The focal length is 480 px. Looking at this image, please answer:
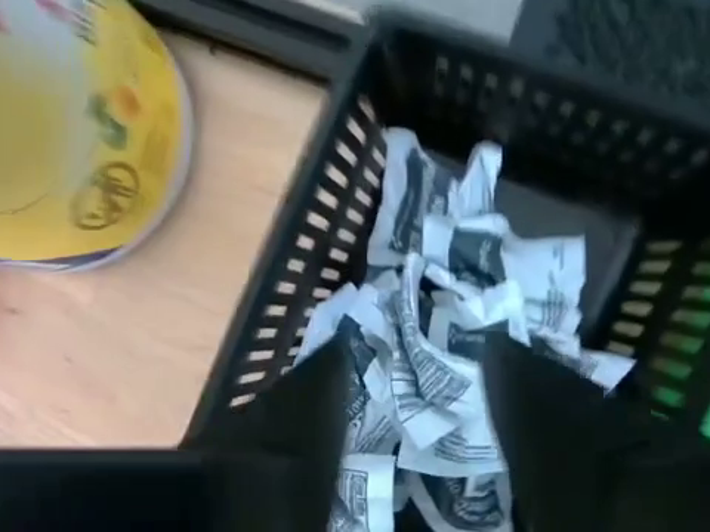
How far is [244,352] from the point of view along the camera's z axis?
0.417 feet

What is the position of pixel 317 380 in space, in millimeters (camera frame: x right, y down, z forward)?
(-6, 19, 78)

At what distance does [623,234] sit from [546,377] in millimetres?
95

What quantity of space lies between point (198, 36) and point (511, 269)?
0.478 ft

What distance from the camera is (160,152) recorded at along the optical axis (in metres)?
0.16

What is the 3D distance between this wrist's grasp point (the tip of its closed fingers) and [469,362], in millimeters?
28

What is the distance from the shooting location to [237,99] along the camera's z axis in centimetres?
18.2

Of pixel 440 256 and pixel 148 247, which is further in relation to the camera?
pixel 148 247

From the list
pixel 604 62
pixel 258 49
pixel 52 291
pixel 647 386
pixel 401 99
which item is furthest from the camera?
pixel 604 62

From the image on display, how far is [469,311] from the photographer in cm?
13.2

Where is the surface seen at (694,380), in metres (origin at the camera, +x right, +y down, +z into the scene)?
(0.078, 0.026, 0.107)

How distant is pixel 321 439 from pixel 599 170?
0.376 feet

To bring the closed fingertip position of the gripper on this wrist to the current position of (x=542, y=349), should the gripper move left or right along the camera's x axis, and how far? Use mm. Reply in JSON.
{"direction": "right", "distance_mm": 39}

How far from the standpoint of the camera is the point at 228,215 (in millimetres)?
180

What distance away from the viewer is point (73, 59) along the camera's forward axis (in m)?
0.12

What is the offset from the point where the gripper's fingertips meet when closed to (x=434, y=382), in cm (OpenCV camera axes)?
(0.8, 1.3, 2.3)

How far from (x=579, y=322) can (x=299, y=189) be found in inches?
3.68

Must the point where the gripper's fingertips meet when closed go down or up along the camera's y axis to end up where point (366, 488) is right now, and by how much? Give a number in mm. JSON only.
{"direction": "down", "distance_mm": 43}

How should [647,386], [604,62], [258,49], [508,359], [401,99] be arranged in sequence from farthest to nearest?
1. [604,62]
2. [258,49]
3. [401,99]
4. [647,386]
5. [508,359]

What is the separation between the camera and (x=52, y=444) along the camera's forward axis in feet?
0.62

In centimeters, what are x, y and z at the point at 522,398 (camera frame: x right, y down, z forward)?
(2.9, 2.3, 8.1)

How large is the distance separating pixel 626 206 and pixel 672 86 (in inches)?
13.67

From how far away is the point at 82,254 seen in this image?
6.37 inches

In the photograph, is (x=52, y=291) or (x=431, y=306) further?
(x=52, y=291)

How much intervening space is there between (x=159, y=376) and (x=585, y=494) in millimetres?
159

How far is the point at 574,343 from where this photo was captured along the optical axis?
133mm

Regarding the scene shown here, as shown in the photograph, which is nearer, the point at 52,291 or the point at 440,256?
the point at 440,256
